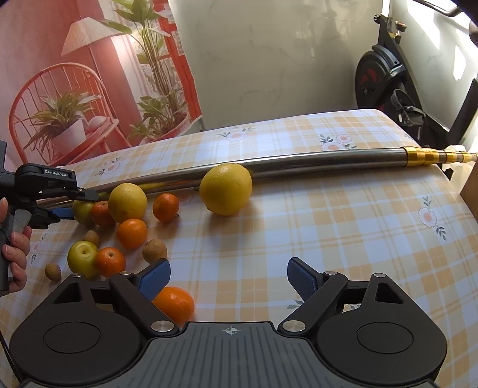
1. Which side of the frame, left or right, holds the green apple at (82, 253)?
Left
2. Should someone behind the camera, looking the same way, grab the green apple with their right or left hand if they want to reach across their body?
Right
